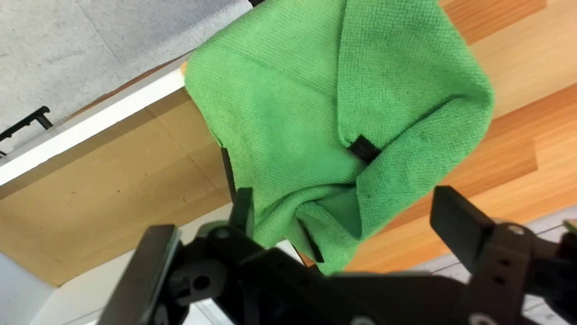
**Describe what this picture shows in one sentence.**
A black gripper is over a crumpled green cloth lying on a wooden surface, next to what looks like an open drawer with a black handle.

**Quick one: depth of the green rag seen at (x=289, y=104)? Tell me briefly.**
It's 22.3 centimetres away.

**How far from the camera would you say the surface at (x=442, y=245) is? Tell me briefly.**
Its depth is about 29.6 centimetres.

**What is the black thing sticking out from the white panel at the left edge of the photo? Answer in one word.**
Handle

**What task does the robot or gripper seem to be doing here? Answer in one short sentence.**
It seems to be handling a cloth beside an open drawer.

